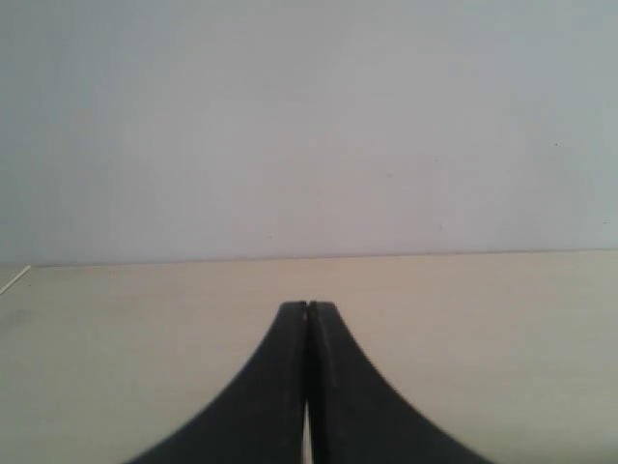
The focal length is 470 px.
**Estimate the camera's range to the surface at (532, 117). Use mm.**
616 mm

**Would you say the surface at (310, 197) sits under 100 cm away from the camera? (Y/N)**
Y

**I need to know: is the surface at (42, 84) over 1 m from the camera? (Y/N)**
N

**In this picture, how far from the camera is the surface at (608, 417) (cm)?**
40.2 cm

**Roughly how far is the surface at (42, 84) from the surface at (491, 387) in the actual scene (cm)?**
59.7 cm

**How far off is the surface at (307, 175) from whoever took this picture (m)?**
0.636 m

